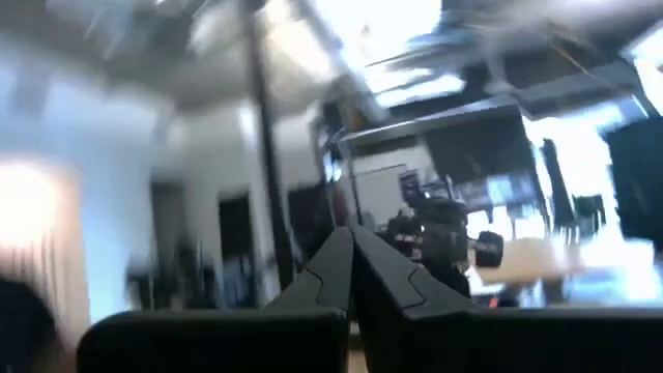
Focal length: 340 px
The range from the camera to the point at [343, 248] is 91 mm.
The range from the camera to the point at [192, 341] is 36 mm.
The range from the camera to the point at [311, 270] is 73 mm.
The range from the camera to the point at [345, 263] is 80 mm.
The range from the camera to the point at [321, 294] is 65 mm.
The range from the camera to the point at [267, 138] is 874 mm.
